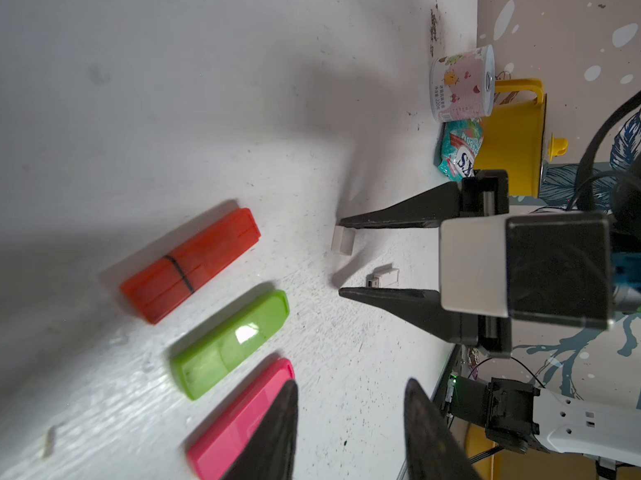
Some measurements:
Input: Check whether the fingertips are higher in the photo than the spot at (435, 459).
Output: Yes.
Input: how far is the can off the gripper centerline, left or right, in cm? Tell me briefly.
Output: Probably 13.4 centimetres right.
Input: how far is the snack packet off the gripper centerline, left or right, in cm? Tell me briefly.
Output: Probably 15.2 centimetres right.
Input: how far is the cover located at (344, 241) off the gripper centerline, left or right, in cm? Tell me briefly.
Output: Probably 0.4 centimetres left.
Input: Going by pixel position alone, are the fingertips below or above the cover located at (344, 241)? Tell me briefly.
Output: The fingertips appear below the cover located at (344, 241) in the image.
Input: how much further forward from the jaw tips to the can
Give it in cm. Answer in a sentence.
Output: I'd say 30.1 centimetres.
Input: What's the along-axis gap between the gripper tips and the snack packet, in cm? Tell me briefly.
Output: Still 32.6 centimetres.
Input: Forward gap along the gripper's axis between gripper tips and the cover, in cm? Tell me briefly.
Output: 11.0 centimetres from the fingertips.
